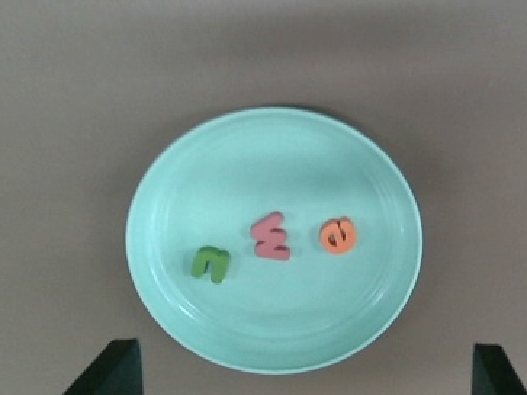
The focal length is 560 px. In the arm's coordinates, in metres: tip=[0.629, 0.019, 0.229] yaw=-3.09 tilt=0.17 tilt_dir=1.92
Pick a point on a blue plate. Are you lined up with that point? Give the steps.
Blue plate: at (302, 314)
Spot straight below the gripper: (312, 147)
Gap right in the picture: about -0.011 m
Gap up in the picture: about -0.129 m
Picture right, in the arm's axes = (cos(yaw), sin(yaw)) = (cos(-3.09), sin(-3.09)) = (-0.999, -0.052)
Picture up, in the arm's axes = (-sin(yaw), cos(yaw)) = (0.052, -0.999)
Move = gap right * picture right + gap up * picture up = -0.011 * (-0.999, -0.052) + (-0.129) * (0.052, -0.999) = (0.004, 0.129) m
Goal = tip + move = (0.629, 0.019) + (0.004, 0.129) = (0.633, 0.148) m
Length of the move = sqrt(0.004^2 + 0.129^2) = 0.129 m
Lined up (within 0.02 m)? 0.129 >= 0.02, so no
